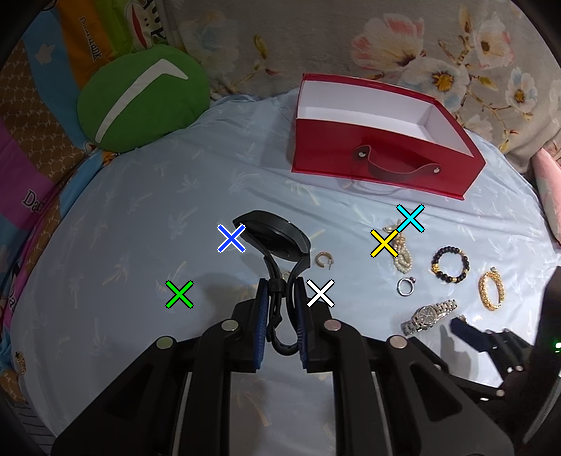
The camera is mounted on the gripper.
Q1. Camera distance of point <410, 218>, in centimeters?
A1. 26.4 centimetres, roughly.

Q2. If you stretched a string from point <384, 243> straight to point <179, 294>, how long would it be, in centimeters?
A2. Roughly 23.7 centimetres in a straight line.

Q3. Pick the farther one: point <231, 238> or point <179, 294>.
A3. Point <231, 238> is farther.

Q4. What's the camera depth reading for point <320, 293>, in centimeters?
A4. Approximately 20.4 centimetres.

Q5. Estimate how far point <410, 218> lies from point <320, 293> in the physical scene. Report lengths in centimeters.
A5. 17.2 centimetres or so.

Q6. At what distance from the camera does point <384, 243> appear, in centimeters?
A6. It's 23.9 centimetres away.

